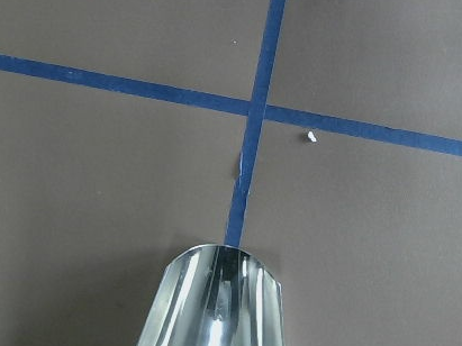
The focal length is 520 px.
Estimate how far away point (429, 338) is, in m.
0.336
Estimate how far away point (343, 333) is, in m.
0.334
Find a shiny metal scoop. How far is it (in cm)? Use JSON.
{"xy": [211, 338], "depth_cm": 31.3}
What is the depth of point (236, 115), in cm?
34.1
